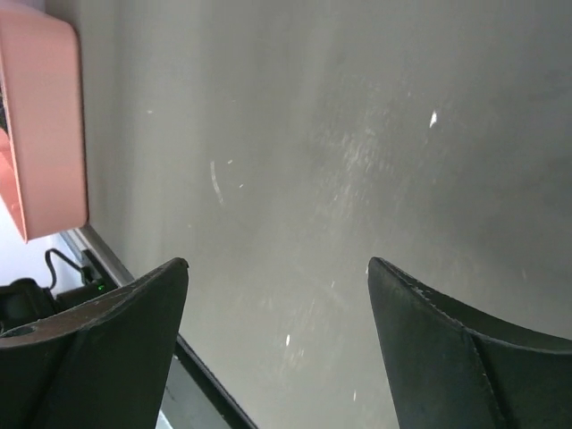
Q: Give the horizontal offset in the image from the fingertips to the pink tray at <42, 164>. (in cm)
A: left: 31
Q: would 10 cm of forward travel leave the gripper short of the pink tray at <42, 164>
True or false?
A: true
